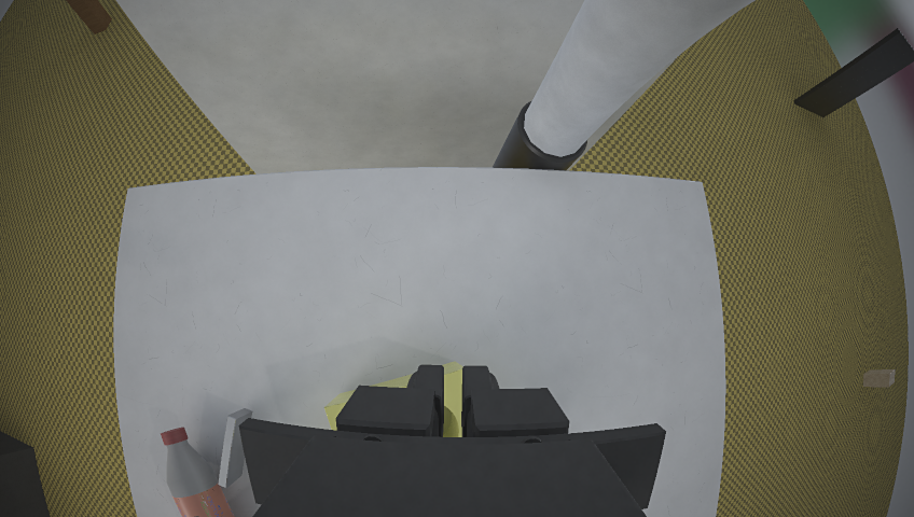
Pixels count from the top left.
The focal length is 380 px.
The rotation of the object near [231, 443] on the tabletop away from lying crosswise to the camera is 76°.
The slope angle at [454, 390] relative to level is 0°.
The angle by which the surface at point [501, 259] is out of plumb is 90°.
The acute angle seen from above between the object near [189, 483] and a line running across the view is 71°.
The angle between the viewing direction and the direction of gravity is 13°.
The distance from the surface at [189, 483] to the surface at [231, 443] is 7 centimeters.
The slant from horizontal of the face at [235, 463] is 90°.
